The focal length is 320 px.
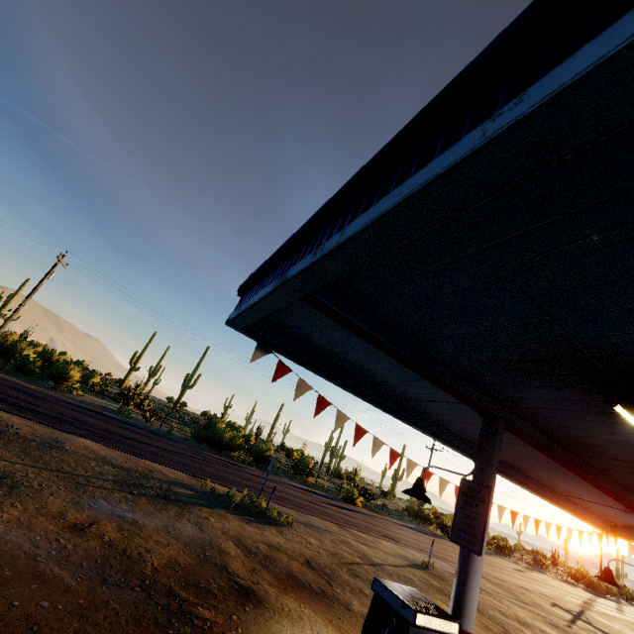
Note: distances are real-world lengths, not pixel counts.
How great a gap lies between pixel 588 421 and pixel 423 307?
2.90 m

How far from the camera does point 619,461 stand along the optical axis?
484 cm

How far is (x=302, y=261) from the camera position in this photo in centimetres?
302

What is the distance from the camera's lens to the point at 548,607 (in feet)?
53.7

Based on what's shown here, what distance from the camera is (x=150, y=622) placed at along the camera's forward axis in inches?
161

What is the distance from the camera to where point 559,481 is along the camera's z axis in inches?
298

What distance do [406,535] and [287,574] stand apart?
1666 centimetres

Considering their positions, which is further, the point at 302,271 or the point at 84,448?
the point at 84,448

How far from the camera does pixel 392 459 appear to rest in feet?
21.1

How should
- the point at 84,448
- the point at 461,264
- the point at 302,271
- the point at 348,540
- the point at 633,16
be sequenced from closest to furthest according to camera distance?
the point at 633,16, the point at 461,264, the point at 302,271, the point at 84,448, the point at 348,540

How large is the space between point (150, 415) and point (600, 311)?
81.8ft

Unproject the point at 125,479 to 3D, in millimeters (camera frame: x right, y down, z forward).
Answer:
(-5220, 4438, 8633)

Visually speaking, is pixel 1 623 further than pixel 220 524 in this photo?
No

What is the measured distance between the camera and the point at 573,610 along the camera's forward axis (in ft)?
62.2

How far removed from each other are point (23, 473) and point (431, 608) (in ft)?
26.0

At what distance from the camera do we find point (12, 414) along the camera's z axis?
9.91 metres

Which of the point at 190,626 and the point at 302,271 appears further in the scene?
the point at 190,626

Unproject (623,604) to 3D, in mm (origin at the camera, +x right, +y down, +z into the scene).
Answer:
(40048, 37589, 41406)

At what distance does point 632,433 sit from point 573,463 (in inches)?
69.7

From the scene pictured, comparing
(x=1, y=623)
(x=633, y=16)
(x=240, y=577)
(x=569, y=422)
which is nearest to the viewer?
(x=633, y=16)

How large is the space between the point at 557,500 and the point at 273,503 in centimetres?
1001

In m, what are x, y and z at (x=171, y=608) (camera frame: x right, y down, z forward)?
(-2.07, 4.15, 4.51)

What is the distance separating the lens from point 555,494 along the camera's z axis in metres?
8.85
